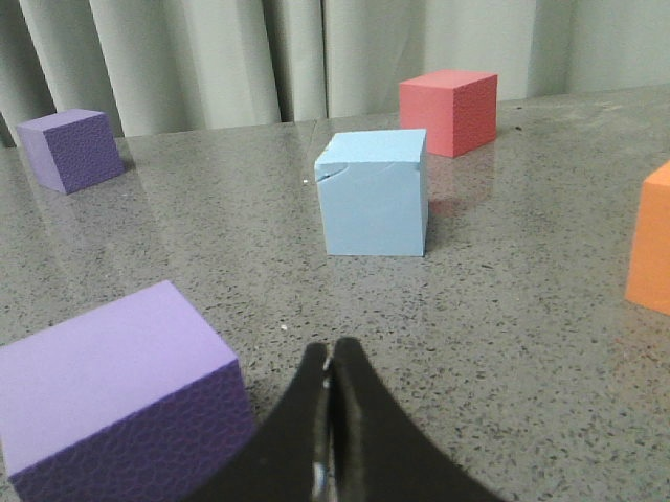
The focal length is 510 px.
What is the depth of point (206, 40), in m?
0.590
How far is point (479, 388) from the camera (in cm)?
20.9
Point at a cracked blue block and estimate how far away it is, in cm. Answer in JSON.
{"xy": [373, 192], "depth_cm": 29.7}
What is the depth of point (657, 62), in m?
0.584
